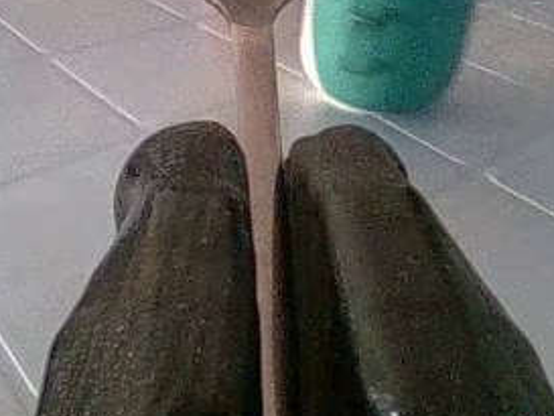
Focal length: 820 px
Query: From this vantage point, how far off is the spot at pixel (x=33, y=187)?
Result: 11.8 in
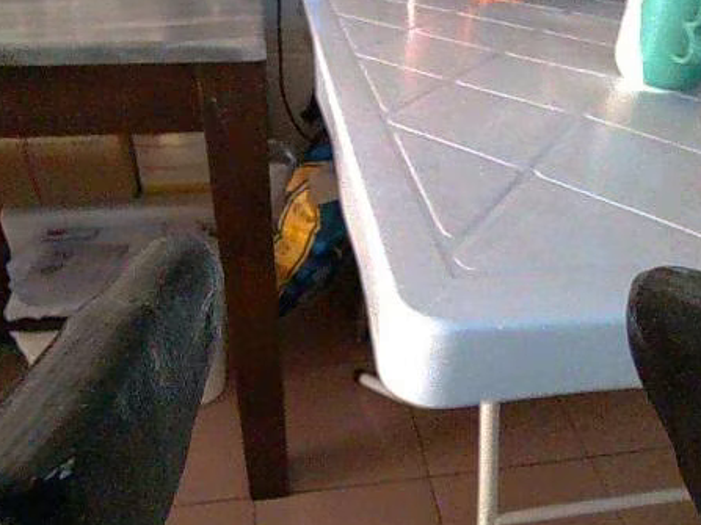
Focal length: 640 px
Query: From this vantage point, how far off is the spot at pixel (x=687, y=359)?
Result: 3.3 in
